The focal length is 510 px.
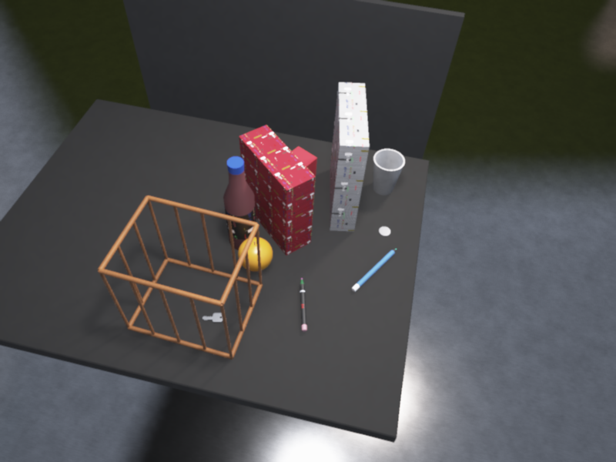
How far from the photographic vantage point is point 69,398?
1585 mm

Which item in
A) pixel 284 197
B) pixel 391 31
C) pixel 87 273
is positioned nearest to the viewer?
pixel 284 197

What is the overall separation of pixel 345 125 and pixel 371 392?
489 mm

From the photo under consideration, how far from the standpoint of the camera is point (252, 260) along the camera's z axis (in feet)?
3.289

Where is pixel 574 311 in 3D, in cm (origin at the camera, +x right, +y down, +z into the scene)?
(97.2, 29.3, 185.0)

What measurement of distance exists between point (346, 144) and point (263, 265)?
29.0 cm

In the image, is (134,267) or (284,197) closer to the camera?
(284,197)

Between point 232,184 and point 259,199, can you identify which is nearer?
point 232,184

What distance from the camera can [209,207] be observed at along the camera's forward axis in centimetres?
114.9

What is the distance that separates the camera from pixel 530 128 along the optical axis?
2473 mm

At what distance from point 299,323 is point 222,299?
9.63 inches

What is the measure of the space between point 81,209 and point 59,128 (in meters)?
1.435

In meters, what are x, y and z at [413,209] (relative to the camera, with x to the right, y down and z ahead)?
(0.242, -0.051, 1.170)

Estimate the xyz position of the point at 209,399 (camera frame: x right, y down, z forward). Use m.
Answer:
(-0.309, 0.530, 1.601)

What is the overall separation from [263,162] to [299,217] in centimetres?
13.1

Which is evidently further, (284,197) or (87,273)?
(87,273)

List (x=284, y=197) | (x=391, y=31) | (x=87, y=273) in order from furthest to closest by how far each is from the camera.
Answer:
(x=391, y=31), (x=87, y=273), (x=284, y=197)

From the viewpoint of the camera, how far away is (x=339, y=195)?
3.383ft

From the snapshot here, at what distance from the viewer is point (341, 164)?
0.961 m

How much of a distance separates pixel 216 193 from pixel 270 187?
245mm

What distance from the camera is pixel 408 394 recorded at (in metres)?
1.635

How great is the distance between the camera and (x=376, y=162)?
1169 millimetres

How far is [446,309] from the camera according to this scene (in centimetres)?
183.5
